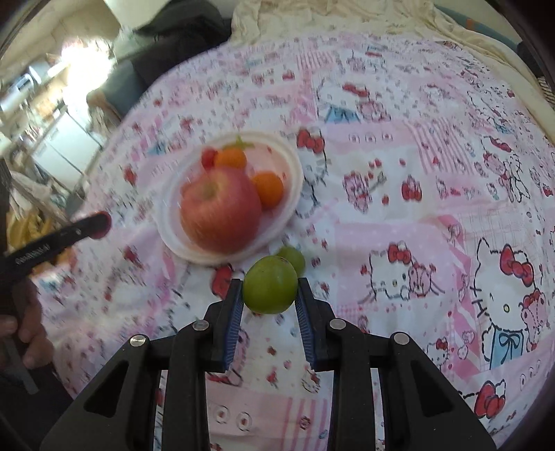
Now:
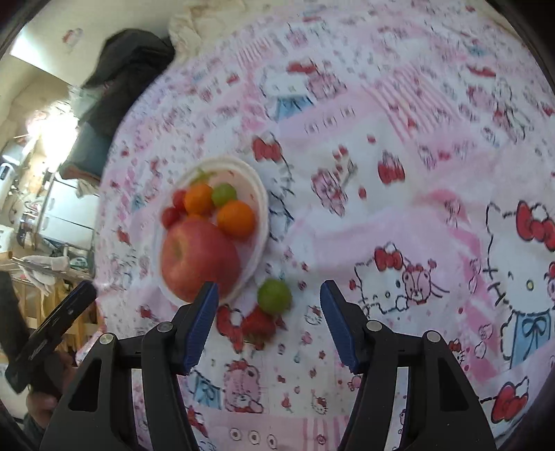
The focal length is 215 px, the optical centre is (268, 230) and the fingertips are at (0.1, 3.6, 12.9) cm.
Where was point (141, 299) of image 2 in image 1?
[130, 241]
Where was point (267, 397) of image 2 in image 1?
[250, 369]
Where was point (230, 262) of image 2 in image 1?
[254, 221]
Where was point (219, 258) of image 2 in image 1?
[250, 211]
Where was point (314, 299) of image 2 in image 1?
[323, 277]
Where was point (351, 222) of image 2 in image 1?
[371, 220]
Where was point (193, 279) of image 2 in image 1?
[221, 219]
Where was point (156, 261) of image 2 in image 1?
[166, 204]
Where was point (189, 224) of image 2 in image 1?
[231, 171]
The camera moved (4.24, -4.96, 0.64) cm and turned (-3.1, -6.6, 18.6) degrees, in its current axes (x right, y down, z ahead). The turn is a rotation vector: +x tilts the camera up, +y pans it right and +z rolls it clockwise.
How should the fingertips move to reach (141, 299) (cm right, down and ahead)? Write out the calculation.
Same point in image 1: (130, 241)
Lens distortion: too large to triangulate
Estimated depth ≈ 27.7 cm
Right of the camera ≈ -19.7 cm
Down from the camera ≈ 10.7 cm
From the fingertips = (right, down, depth) - fingertips = (-19.7, 10.7, 27.7) - (0.1, 3.6, 12.9) = (-19.8, 7.1, 14.8) cm
Between the fingers? no
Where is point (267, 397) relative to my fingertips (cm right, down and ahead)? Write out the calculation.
Same point in image 1: (250, 369)
Lens distortion: too large to triangulate
Estimated depth ≈ 15.9 cm
Right of the camera ≈ -0.2 cm
Down from the camera ≈ 15.9 cm
From the fingertips = (right, down, depth) - fingertips = (-0.2, 15.9, 15.9) - (0.1, 3.6, 12.9) = (-0.3, 12.3, 3.0) cm
Between the fingers? no
